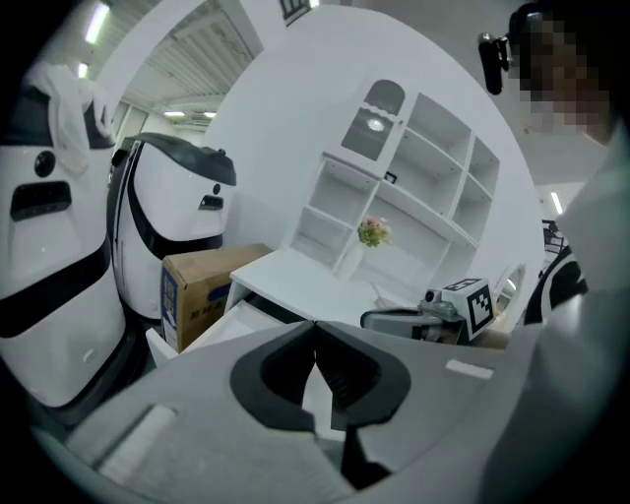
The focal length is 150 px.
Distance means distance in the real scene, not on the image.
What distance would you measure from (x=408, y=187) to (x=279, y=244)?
94.7 centimetres

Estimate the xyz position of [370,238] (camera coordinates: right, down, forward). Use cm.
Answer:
(25.9, -5.4, 67.2)

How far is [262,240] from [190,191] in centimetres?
58.8

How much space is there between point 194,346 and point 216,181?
674mm

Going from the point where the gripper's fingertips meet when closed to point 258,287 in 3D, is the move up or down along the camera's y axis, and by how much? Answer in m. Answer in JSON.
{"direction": "down", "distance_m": 0.048}

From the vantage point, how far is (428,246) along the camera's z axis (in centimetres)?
88.8

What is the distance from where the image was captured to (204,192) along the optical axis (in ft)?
1.795

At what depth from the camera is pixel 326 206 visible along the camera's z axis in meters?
0.911

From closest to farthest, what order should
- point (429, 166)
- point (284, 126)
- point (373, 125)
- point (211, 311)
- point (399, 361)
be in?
point (399, 361) < point (211, 311) < point (373, 125) < point (429, 166) < point (284, 126)

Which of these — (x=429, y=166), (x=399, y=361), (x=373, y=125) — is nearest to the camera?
(x=399, y=361)

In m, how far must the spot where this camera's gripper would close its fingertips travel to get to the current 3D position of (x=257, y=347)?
0.057

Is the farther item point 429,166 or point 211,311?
point 429,166

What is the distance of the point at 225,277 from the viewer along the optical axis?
506 mm

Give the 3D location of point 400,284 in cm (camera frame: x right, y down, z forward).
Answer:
(59.3, 24.5, 94.7)

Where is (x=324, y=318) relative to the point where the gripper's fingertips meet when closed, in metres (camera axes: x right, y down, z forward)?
(0.016, 0.132, 0.270)

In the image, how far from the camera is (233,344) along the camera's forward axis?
0.226 feet

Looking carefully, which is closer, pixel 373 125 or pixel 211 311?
pixel 211 311

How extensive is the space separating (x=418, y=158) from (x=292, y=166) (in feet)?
2.665

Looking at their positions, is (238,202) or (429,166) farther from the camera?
(238,202)

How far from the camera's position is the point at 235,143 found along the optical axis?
36.64 inches

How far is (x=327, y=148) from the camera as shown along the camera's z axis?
618 millimetres

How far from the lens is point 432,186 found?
80.5cm

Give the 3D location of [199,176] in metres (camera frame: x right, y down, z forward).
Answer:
(-0.483, -0.306, 0.488)

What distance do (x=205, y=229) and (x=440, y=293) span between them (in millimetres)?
899

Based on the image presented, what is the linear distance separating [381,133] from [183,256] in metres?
0.992

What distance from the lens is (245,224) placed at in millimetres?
1024

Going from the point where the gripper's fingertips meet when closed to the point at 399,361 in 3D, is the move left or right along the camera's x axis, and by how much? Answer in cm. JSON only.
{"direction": "right", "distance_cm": 3.0}
